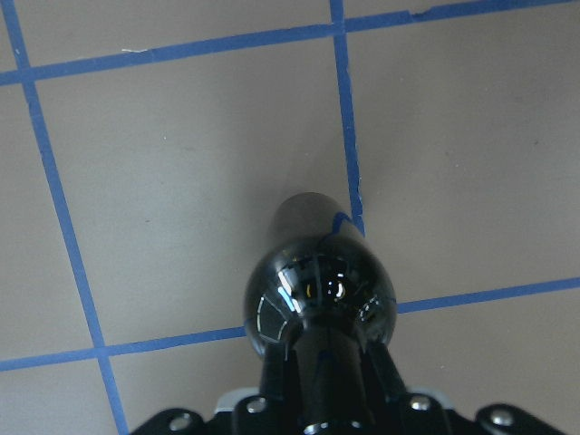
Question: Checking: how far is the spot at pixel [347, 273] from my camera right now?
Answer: Around 18.9 cm.

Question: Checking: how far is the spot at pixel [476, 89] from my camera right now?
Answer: Around 33.0 cm.

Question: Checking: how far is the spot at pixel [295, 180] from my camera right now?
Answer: Around 34.4 cm.

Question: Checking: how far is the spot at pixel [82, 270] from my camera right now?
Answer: Around 35.7 cm.

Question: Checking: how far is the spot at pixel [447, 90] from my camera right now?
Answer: Around 33.0 cm.

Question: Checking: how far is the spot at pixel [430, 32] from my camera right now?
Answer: Around 31.9 cm.

